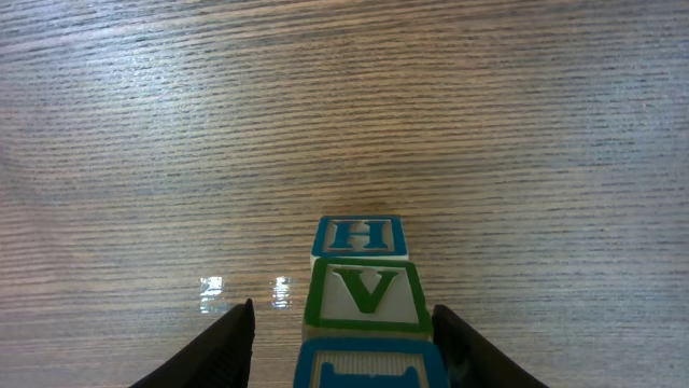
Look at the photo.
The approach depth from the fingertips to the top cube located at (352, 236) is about 24 millimetres.
